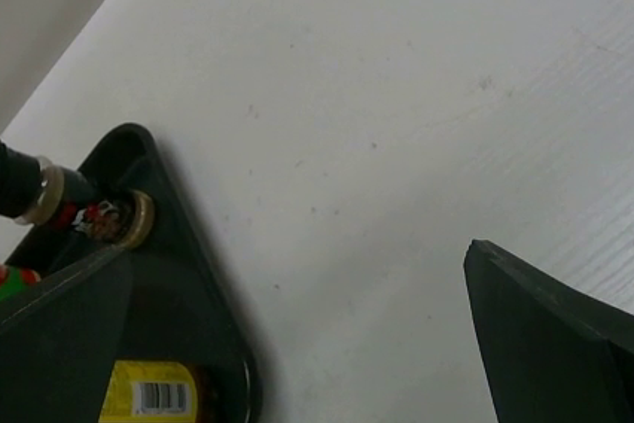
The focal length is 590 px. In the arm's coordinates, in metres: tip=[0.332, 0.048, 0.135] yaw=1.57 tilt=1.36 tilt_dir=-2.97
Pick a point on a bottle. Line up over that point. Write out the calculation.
Bottle: pixel (5, 182)
Where the gripper would land: (487, 322)
Gap right in the picture: about -0.208 m
Gap up in the picture: about 0.084 m
Picture right, in the arm's axes = (cos(yaw), sin(yaw)) = (cos(1.57), sin(1.57)) = (0.001, 1.000)
Picture up, in the arm's axes = (-sin(yaw), cos(yaw)) = (-1.000, 0.001)
Move = gap right * picture right + gap up * picture up = -0.208 * (0.001, 1.000) + 0.084 * (-1.000, 0.001) = (-0.084, -0.208) m
New position = tip + move = (0.332, 0.048) + (-0.084, -0.208) = (0.248, -0.160) m
Distance to move = sqrt((-0.084)^2 + (-0.208)^2) = 0.224 m
Lined up already (within 0.02 m)? 0.224 >= 0.02, so no
